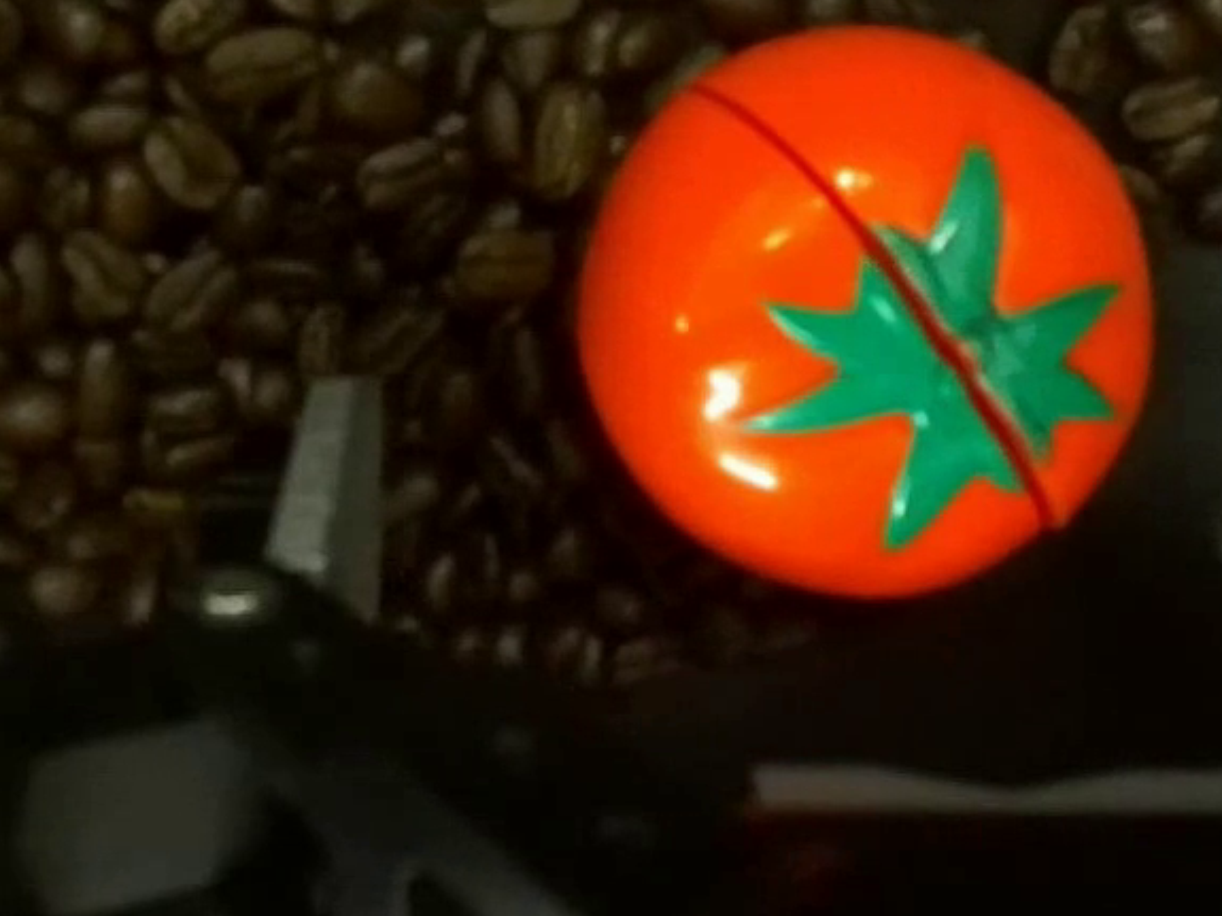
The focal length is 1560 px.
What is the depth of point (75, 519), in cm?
19.0
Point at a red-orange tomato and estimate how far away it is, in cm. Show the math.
Pixel: (870, 258)
Opposite edges: (604, 208), (1133, 419)
Span in pixels = √((1133 − 604)² + (419 − 208)²) = 570 px
Real span ≈ 5.9 cm
Depth = focal length × real span / span in pixels = 1560 × 5.9 / 570 = 16.1 cm
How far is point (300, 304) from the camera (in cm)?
18.7
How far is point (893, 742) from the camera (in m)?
0.204
